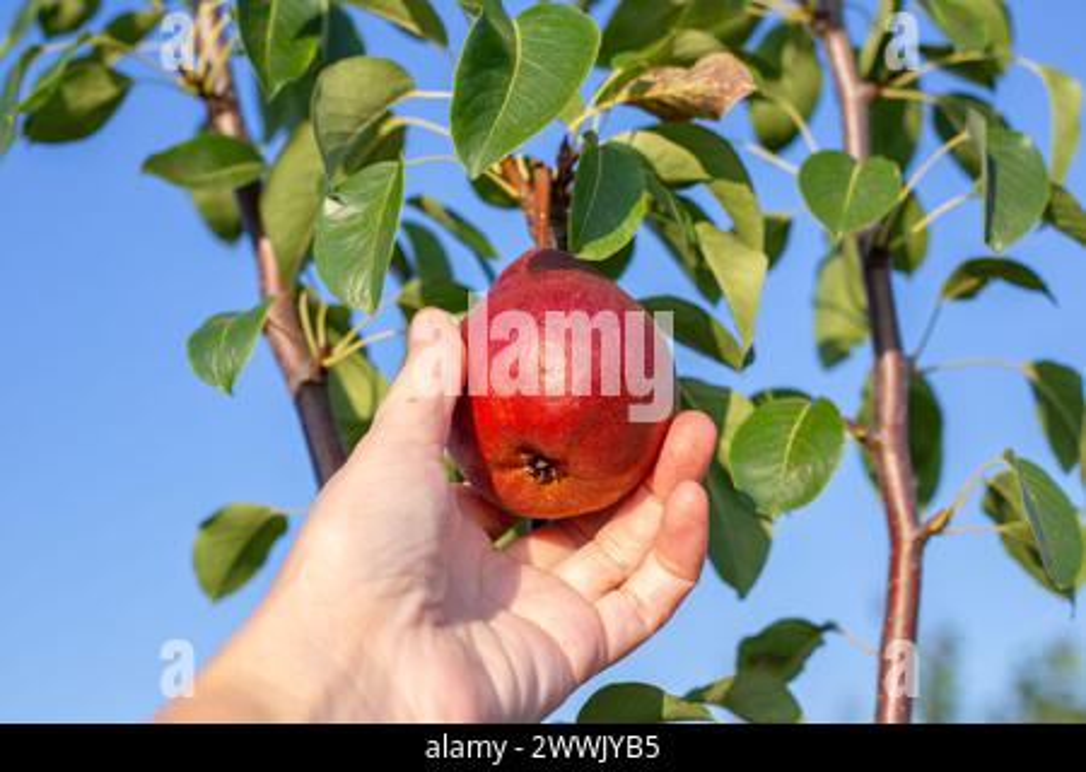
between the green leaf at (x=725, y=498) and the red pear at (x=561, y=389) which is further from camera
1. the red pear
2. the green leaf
2
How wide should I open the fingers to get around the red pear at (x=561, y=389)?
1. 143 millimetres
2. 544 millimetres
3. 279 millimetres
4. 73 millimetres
4
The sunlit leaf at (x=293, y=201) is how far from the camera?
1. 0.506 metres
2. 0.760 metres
2
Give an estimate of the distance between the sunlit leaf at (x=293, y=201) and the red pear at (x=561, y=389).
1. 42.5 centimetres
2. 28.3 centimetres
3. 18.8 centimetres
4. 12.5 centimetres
3
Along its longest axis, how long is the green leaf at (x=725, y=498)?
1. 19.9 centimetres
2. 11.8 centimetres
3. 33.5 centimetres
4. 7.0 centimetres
4
